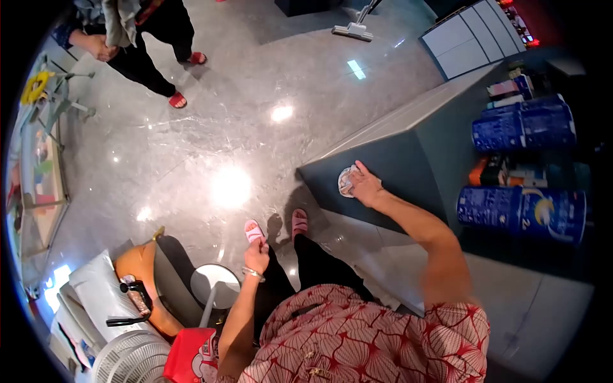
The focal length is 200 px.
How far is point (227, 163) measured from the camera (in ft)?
3.513

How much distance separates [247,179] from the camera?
1101 mm

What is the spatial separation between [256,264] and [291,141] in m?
0.867

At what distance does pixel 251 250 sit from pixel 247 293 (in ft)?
0.384

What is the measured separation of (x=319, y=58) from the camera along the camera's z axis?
1133mm

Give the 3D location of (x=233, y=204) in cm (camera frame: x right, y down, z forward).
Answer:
(-42.9, 7.7, 108.2)

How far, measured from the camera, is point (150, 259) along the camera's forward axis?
58.8 cm

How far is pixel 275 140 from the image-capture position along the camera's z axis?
1141mm

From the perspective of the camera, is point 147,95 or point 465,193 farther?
point 147,95

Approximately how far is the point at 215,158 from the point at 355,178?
2.778 ft

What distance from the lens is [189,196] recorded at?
100.0 cm

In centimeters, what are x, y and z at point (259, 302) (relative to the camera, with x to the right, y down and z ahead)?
(-19.1, 44.4, 68.3)

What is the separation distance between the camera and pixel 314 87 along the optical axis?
116.8cm

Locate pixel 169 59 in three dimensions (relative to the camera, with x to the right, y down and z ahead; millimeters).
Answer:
(-974, -934, 892)

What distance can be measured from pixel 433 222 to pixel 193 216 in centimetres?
115.3

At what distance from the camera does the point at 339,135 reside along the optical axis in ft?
3.921

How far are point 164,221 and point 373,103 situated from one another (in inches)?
63.88

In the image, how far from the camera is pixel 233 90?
105.3 centimetres

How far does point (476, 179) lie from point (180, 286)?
1.171m
